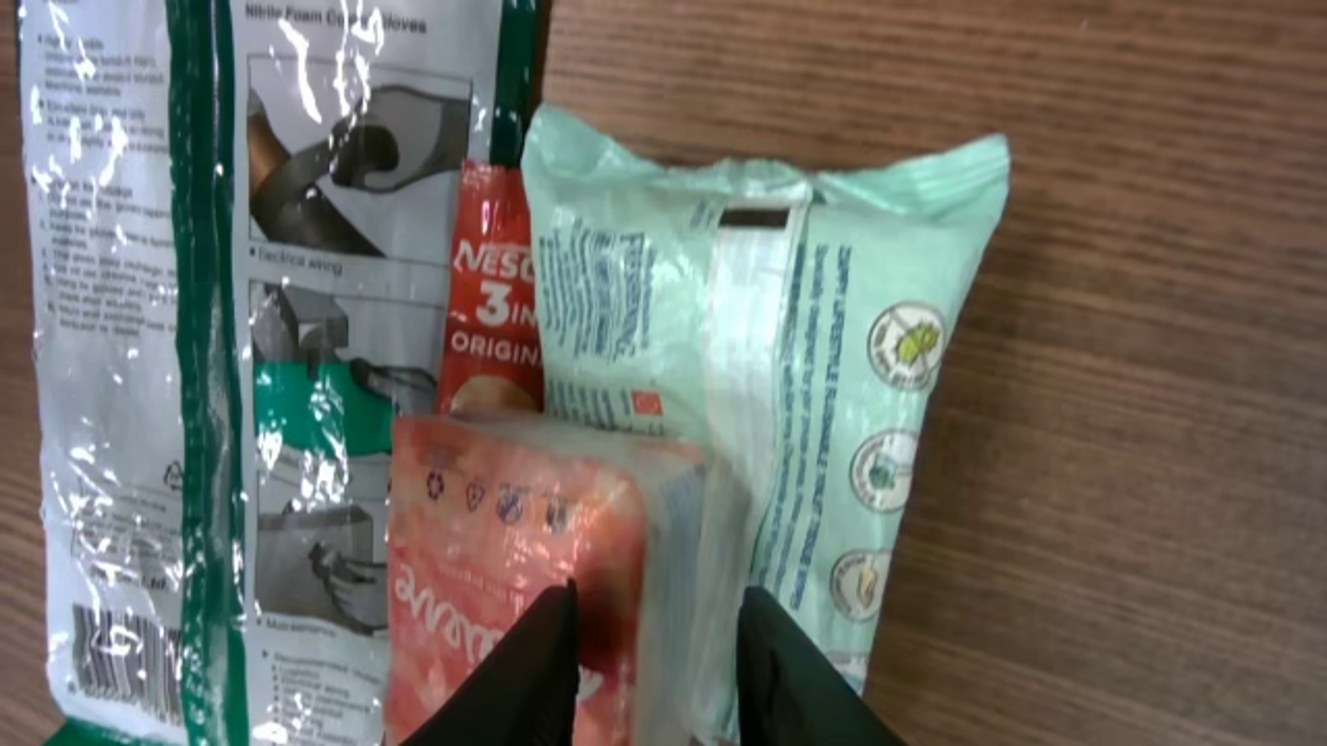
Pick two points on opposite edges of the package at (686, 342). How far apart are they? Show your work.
True size ≈ 6.9 cm
Endpoints: (537, 299), (923, 412)
Apparent size = √((923 − 537)² + (412 − 299)²) = 402 px
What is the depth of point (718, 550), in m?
0.11
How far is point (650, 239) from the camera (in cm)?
10.8
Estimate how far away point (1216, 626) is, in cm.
12.7
